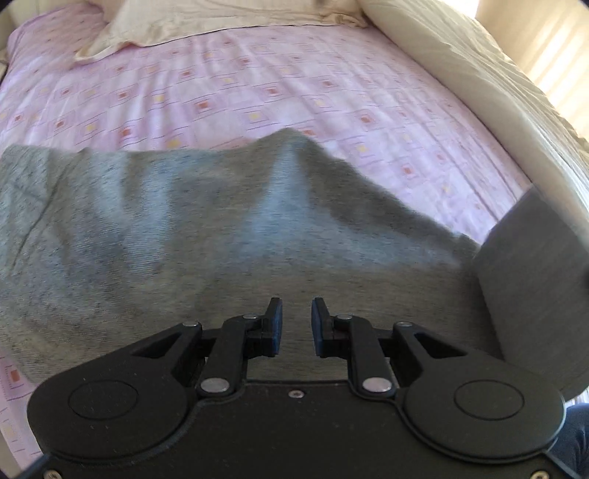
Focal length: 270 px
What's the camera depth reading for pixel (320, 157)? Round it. 21 cm
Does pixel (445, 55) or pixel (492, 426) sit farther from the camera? pixel (445, 55)
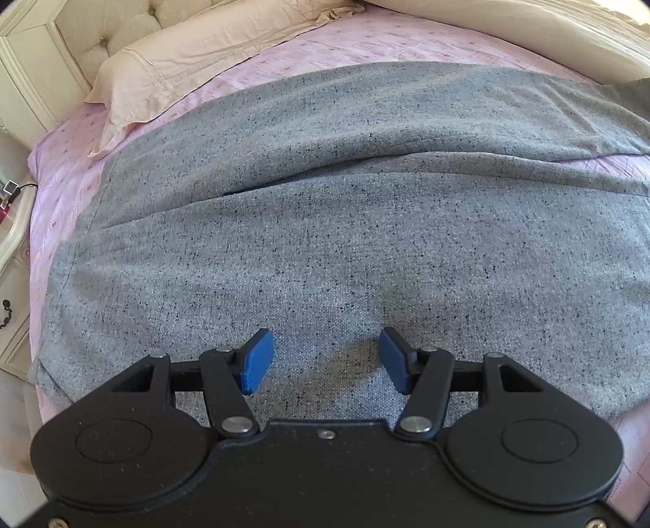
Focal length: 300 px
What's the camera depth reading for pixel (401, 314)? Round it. 16 cm
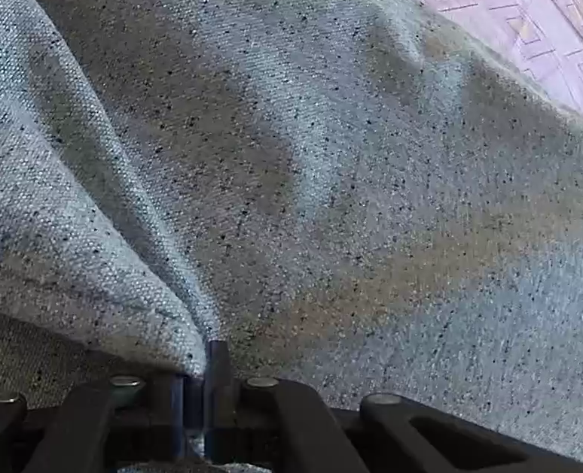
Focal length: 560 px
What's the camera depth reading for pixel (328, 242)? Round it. 18 cm
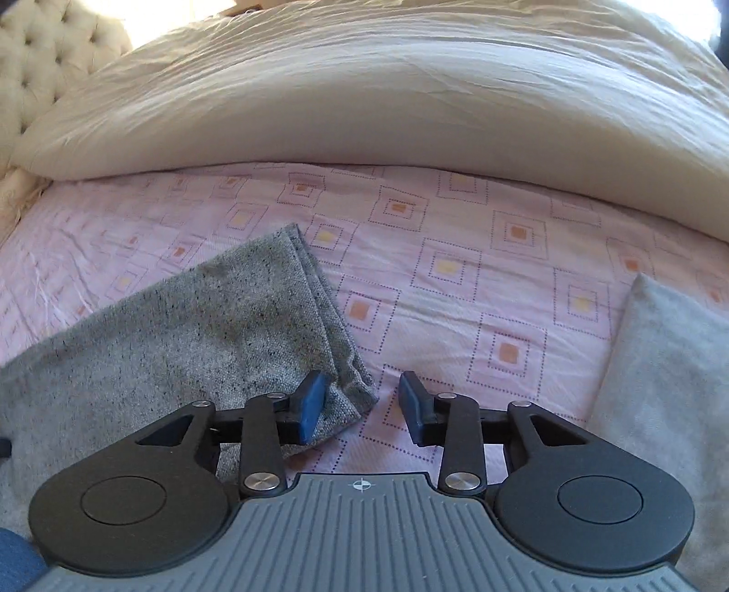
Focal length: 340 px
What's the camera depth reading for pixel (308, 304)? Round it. 19 cm
